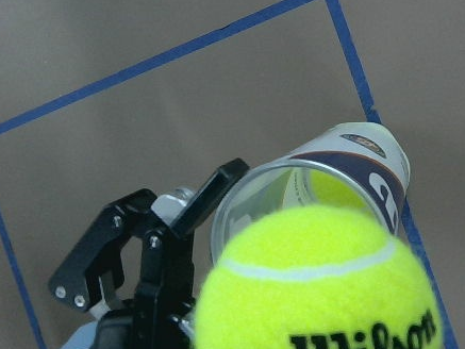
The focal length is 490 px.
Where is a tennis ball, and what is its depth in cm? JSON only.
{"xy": [313, 293], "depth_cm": 10.6}
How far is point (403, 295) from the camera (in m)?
0.110
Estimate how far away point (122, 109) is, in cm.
46.0
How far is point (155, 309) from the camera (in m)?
0.204
